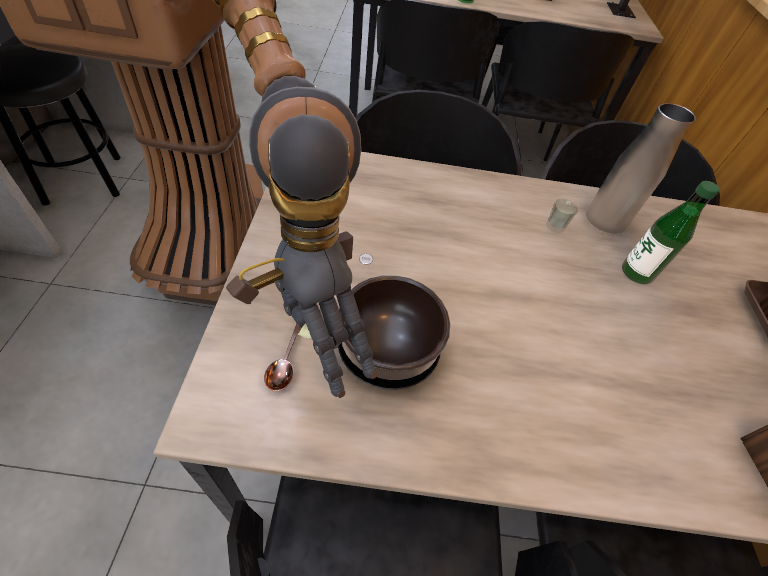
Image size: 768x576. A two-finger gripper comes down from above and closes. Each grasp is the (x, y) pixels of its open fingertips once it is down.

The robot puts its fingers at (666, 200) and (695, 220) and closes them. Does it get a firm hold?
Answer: No

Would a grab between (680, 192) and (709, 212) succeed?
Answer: Yes

